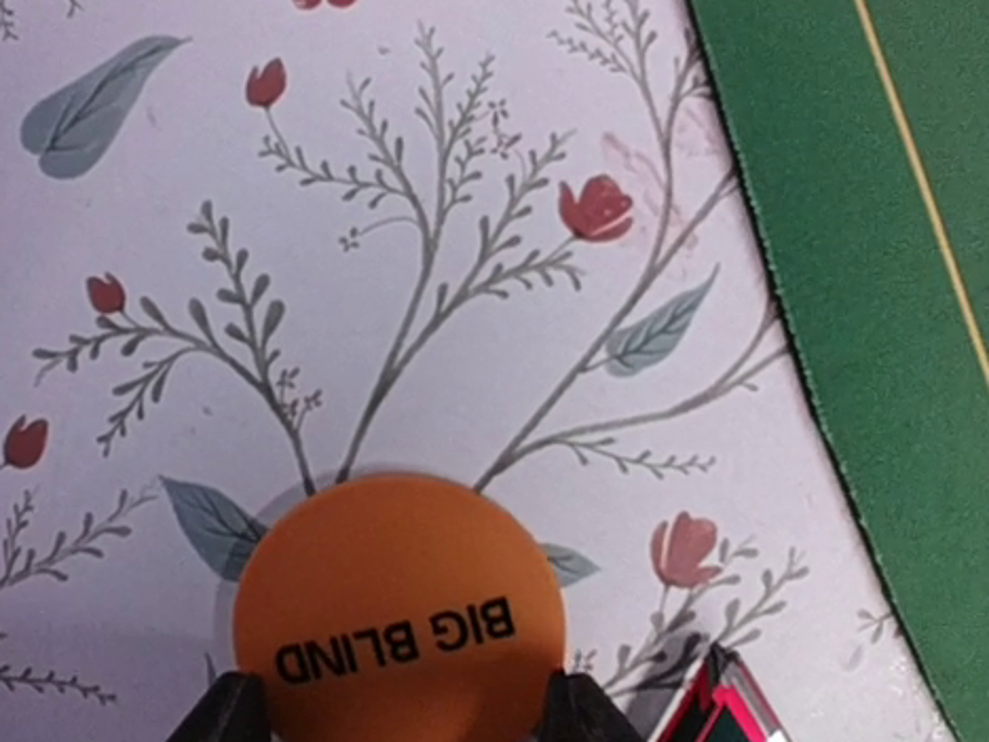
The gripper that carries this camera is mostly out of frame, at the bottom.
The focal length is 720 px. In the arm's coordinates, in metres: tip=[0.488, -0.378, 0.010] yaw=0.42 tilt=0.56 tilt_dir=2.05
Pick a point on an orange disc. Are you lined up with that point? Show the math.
Orange disc: at (398, 624)
Going straight down, the gripper lands at: (406, 703)
Gap right in the image ≈ -0.001 m
Gap up in the image ≈ 0.012 m
Image right, in the arm's axes = (cos(yaw), sin(yaw)) = (cos(0.42), sin(0.42)) = (0.913, 0.408)
Image up, in the arm's axes = (-sin(yaw), cos(yaw)) = (-0.408, 0.913)
Move = gap right × image right + gap up × image up = -0.001 × (0.913, 0.408) + 0.012 × (-0.408, 0.913) = (-0.006, 0.011) m
Target = tip + move = (0.488, -0.378) + (-0.006, 0.011) = (0.482, -0.367) m
Distance to move = √((-0.006)² + 0.011²) = 0.013 m
Lined up (within 0.02 m)? 0.013 < 0.02, so yes
